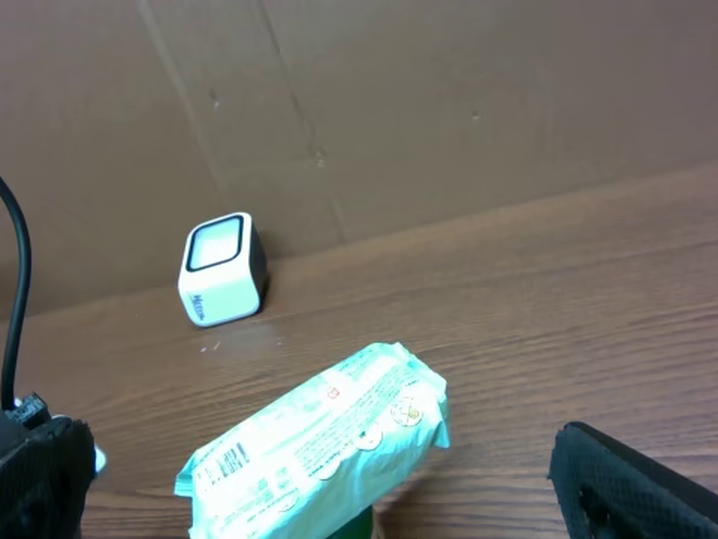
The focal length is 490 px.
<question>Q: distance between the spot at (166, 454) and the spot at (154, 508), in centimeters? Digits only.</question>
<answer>5</answer>
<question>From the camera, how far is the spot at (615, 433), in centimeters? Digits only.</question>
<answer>29</answer>
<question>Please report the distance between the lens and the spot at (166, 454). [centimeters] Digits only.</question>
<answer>39</answer>
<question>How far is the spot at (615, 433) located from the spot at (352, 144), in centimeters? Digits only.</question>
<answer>42</answer>
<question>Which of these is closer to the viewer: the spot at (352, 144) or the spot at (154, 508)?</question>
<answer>spot at (154, 508)</answer>
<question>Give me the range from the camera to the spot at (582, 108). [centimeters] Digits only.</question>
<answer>54</answer>
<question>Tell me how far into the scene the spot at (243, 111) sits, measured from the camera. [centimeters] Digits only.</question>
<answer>59</answer>
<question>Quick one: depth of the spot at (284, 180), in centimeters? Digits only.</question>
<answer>62</answer>
